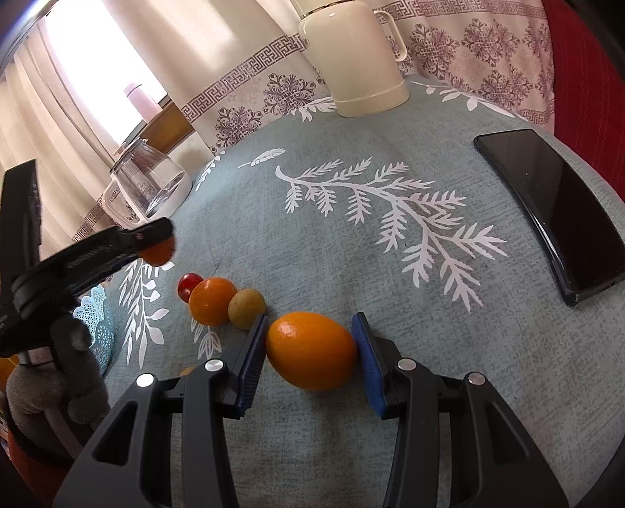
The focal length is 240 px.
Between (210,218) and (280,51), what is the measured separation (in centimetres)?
42.0

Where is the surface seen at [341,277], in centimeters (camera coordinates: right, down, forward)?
(1.9, 1.3, 15.1)

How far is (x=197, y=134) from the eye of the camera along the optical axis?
0.572 meters

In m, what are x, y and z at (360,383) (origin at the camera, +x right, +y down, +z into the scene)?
(0.025, 0.062, 0.105)

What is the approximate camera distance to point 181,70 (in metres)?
0.386

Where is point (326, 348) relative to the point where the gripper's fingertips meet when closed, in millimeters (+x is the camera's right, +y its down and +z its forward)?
(5, 1, -36)

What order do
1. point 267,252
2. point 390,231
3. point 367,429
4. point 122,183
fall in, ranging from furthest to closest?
point 122,183 > point 267,252 > point 390,231 > point 367,429

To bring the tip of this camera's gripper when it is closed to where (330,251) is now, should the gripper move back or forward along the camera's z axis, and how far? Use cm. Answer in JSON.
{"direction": "forward", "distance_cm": 4.1}

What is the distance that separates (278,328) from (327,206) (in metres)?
0.128

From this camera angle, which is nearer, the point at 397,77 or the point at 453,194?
the point at 453,194

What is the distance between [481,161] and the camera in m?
0.151

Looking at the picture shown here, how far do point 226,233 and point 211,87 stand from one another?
46.7 cm

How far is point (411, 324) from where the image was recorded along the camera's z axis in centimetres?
11.2

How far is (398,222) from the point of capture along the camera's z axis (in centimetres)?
15.6

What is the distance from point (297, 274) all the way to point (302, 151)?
20.0 cm

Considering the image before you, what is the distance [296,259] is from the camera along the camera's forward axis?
0.183 metres

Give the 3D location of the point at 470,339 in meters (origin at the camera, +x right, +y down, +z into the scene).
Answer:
(0.076, 0.039, 0.091)

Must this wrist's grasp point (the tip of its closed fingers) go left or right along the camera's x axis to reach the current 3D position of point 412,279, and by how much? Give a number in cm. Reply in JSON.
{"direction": "right", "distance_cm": 5.6}

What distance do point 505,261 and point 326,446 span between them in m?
0.134

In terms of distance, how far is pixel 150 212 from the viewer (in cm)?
45.3

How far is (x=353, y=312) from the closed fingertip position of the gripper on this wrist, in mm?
24

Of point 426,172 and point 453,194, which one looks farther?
point 426,172

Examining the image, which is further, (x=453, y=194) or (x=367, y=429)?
(x=453, y=194)

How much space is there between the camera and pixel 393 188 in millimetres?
177

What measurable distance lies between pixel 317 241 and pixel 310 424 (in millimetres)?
127

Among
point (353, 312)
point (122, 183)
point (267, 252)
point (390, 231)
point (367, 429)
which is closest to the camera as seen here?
point (367, 429)

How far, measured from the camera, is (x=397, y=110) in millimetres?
270
